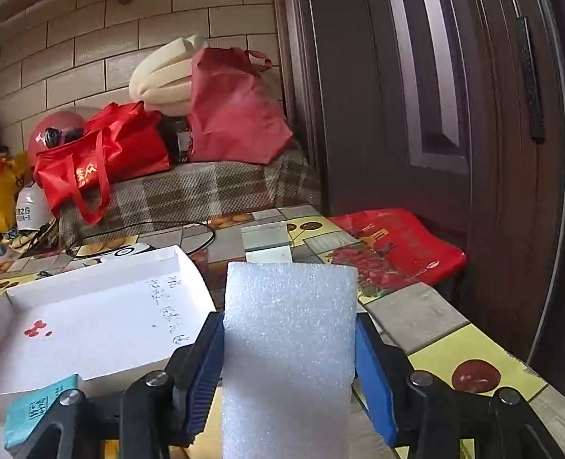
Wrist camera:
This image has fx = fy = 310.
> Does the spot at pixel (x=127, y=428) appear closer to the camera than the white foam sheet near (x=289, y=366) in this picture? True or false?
true
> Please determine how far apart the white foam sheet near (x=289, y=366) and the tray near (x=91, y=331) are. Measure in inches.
11.8
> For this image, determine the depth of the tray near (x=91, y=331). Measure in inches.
11.4
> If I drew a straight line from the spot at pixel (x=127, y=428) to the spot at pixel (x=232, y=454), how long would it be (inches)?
2.3
